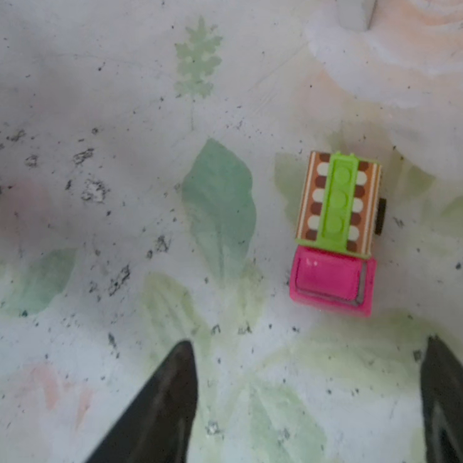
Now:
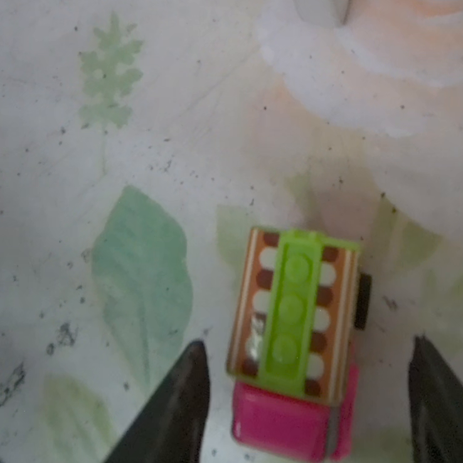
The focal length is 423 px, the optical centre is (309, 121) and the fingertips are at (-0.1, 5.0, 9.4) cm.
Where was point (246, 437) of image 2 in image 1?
[305, 285]
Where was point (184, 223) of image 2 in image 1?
[250, 165]
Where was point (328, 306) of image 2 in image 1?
[362, 197]
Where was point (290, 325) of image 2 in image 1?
[337, 209]
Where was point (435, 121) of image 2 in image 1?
[432, 97]
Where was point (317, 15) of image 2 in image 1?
[352, 21]
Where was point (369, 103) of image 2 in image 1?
[385, 84]
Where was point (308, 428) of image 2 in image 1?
[347, 275]
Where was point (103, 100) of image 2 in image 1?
[192, 78]
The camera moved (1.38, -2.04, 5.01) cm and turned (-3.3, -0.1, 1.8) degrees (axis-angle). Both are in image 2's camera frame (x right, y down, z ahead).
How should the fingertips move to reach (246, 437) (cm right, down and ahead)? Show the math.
In image 1: (305, 285)
Lens distortion: small
Corrected for the turn = (305, 285) rotated by (3.3, 0.1, -1.8) degrees = (310, 258)
Disparity in y = 258 − 437 = -179 px
Pixels from centre = 258 − 121 = 137 px
Depth = (focal length × move down − pixels from centre × move ahead) / disparity = (423 × (-2.04) − 137 × 5.01) / (-179) = (-862.92 − 686.37) / (-179) = -1549.29 / (-179) = 8.7 cm
Right of the camera ≈ -1.3 cm
Down from the camera ≈ 6.0 cm
Offset = (right, down, depth) − fingertips = (-1.3, 6.0, 8.7) − (-0.1, 5.0, 9.4) = (-1.2, 1.0, -0.7) cm
Between the fingers? yes
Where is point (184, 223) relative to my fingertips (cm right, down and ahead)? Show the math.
In image 1: (250, 165)
Lens distortion: small
Corrected for the turn = (250, 165) rotated by (3.3, 0.1, -1.8) degrees = (252, 142)
Disparity in y = 142 − 223 = -81 px
Pixels from centre = 142 − 121 = 21 px
Depth = (focal length × move down − pixels from centre × move ahead) / disparity = (423 × (-2.04) − 21 × 5.01) / (-81) = (-862.92 − 105.21) / (-81) = -968.13 / (-81) = 12.0 cm
Right of the camera ≈ -3.5 cm
Down from the camera ≈ 2.7 cm
Offset = (right, down, depth) − fingertips = (-3.5, 2.7, 12.0) − (-0.1, 5.0, 9.4) = (-3.4, -2.3, 2.6) cm
Between the fingers? no
